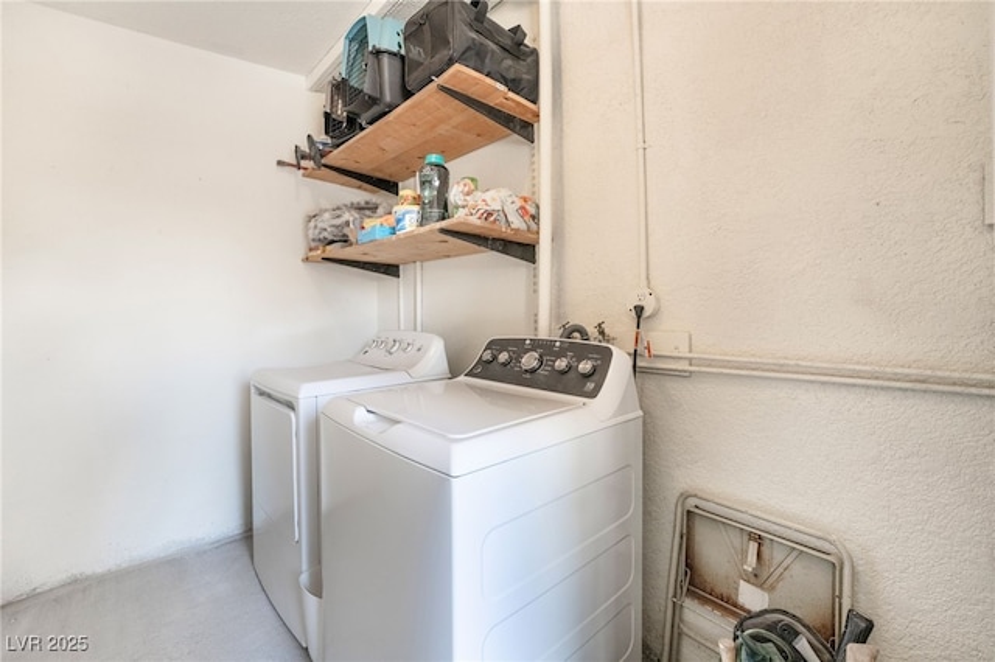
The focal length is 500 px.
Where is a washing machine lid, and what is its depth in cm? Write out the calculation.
Position in the image: (462, 407)
Edge pixels: (350, 398), (577, 407)
Size in the image = √((577 - 350)² + (407 - 398)²) = 227 px
Real size ≈ 58.0 cm
Distance from the camera = focal length × real size / size in the image = 500 × 58.0 / 227 = 127.8 cm
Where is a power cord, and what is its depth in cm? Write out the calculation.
Position in the image: (638, 327)
Edge pixels: (635, 375), (639, 303)
Size in the image = √((639 - 635)² + (375 - 303)²) = 72 px
Real size ≈ 21.4 cm
Distance from the camera = focal length × real size / size in the image = 500 × 21.4 / 72 = 148.6 cm
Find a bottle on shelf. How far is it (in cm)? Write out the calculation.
Position in the image: (434, 188)
Edge pixels: (431, 222), (434, 154)
Size in the image = √((434 - 431)² + (222 - 154)²) = 68 px
Real size ≈ 23.7 cm
Distance from the camera = focal length × real size / size in the image = 500 × 23.7 / 68 = 174.3 cm
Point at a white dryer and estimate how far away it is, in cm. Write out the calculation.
Position in the image: (297, 462)
Edge pixels: (266, 592), (381, 334)
Size in the image = √((381 - 266)² + (592 - 334)²) = 282 px
Real size ≈ 97.1 cm
Distance from the camera = focal length × real size / size in the image = 500 × 97.1 / 282 = 172.2 cm
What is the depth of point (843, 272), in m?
1.180
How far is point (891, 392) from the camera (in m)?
1.130
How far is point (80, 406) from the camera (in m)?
2.026
